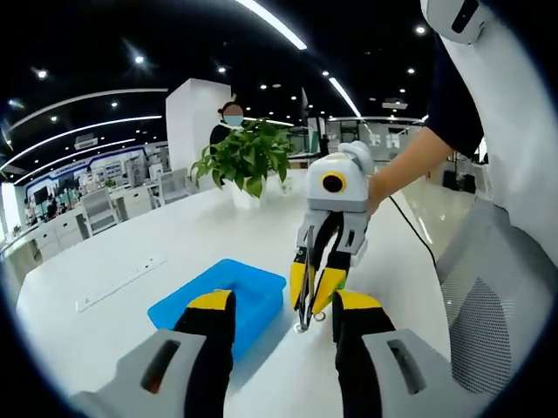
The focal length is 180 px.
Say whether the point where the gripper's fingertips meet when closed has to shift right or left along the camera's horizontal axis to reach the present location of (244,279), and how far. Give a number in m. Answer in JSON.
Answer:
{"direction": "left", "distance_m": 0.065}

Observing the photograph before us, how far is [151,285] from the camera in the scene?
0.283 m

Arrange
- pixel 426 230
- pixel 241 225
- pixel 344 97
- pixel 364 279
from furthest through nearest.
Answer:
pixel 344 97 → pixel 426 230 → pixel 241 225 → pixel 364 279

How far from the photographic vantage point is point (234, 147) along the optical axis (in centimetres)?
62.8

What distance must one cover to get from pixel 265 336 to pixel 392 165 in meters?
0.316

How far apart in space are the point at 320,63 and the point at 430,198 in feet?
12.511

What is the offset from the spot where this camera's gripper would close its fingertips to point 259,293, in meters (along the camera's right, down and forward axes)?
(-0.040, 0.074, 0.153)

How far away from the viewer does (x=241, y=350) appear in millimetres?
165

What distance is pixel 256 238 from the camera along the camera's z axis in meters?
0.473

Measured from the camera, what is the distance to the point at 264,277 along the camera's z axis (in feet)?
0.829

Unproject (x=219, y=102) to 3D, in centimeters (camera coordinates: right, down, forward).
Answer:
(-127.6, -216.2, 309.9)

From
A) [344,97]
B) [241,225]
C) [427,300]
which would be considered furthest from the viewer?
[344,97]

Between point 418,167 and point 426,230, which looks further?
point 426,230

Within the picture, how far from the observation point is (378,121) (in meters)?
4.728

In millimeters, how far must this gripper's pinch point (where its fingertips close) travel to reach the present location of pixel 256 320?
108

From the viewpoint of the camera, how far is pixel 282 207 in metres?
0.700

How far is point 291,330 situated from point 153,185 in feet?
9.097

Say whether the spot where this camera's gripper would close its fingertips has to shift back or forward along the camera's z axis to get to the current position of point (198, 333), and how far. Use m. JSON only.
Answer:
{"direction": "back", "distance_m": 0.055}

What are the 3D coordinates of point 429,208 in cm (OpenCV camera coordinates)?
(285.0, -1.6, 273.5)

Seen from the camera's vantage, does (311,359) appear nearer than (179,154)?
Yes

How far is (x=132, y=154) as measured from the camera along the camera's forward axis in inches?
163.46

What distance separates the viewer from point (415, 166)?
0.779ft

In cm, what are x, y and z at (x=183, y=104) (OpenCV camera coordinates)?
(-185.8, -197.9, 266.9)

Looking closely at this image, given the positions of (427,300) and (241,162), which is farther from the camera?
(241,162)

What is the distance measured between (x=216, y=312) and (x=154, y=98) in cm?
490.2

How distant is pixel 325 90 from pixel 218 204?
187.72 inches

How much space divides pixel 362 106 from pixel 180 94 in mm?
5076
